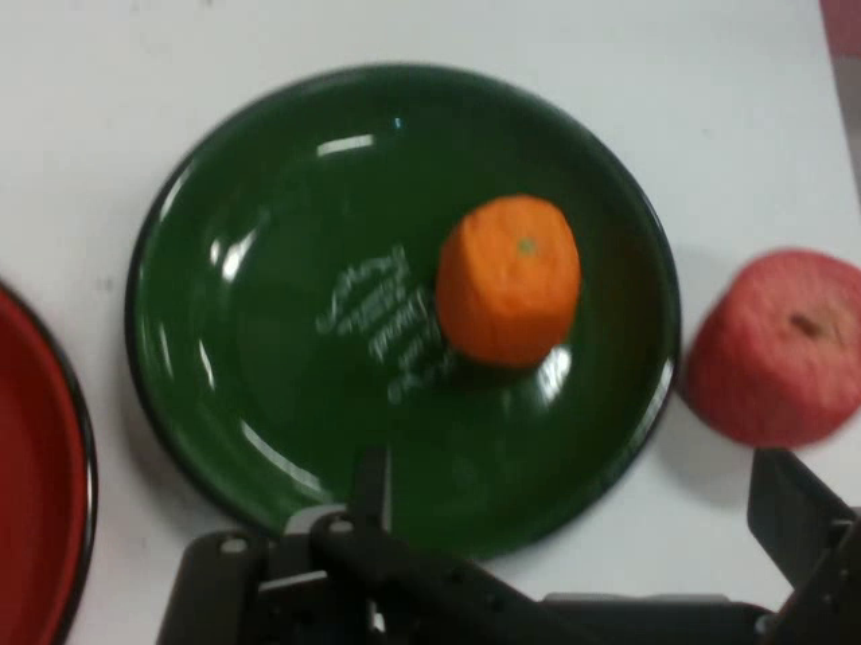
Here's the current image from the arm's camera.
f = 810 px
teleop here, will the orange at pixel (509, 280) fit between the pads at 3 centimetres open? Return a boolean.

false

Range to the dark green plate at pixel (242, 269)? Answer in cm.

~35.0 centimetres

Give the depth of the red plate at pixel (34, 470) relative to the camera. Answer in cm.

~30.9 centimetres

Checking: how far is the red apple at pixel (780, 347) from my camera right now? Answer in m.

~0.299 metres

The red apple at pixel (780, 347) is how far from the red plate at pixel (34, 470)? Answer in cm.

~28.0 centimetres

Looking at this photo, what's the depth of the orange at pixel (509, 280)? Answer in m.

~0.313 metres

